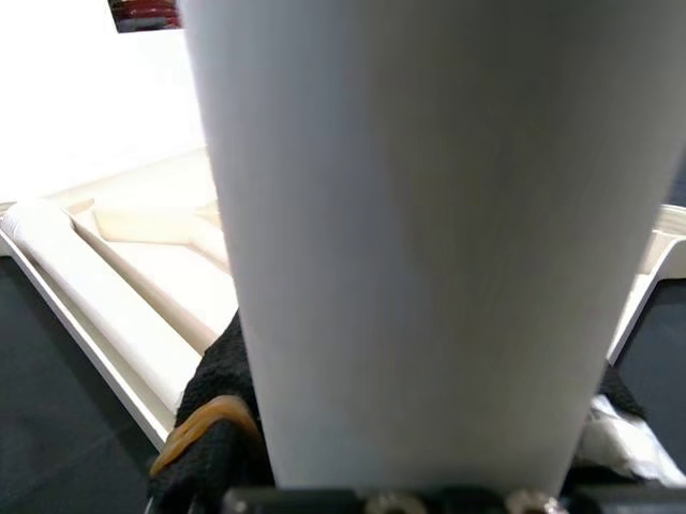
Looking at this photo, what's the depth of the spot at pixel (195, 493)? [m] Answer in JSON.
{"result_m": 0.061}
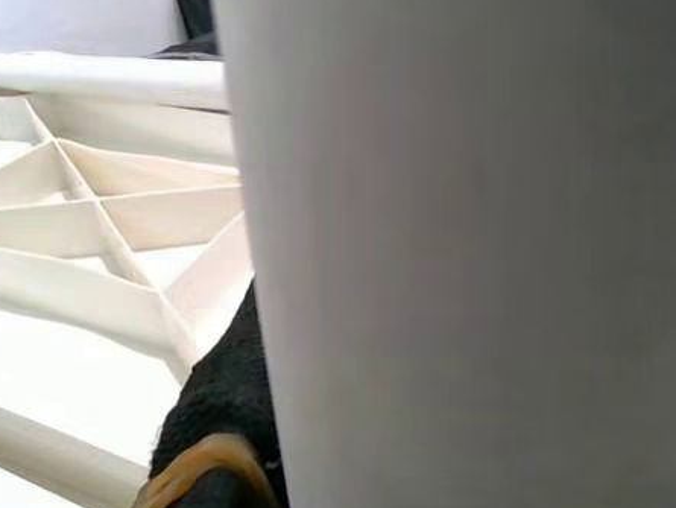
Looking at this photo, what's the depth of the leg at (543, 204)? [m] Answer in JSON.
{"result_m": 0.045}
